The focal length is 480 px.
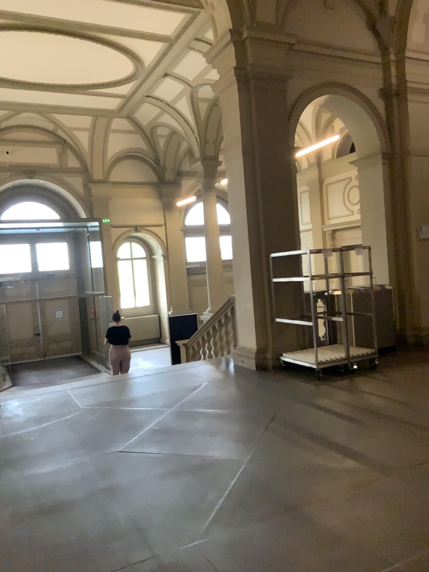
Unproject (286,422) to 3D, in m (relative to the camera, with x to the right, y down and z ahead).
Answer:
(0.65, 1.28, 4.43)

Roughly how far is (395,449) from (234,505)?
1.45 metres

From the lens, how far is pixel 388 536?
8.42ft

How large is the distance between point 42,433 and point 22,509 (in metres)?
1.50

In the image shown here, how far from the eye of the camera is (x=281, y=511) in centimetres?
288

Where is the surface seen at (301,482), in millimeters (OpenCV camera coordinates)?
(583, 1339, 3229)

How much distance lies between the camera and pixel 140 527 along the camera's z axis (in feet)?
9.28

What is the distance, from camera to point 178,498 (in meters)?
3.15

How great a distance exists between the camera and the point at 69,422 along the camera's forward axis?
490 cm

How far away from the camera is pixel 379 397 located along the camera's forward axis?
16.3 ft

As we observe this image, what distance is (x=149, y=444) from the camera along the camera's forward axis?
4.14m

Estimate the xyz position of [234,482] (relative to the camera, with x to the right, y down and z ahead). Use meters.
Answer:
(0.13, 1.37, 3.30)

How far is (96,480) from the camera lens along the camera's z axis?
352 centimetres

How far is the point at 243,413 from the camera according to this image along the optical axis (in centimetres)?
478
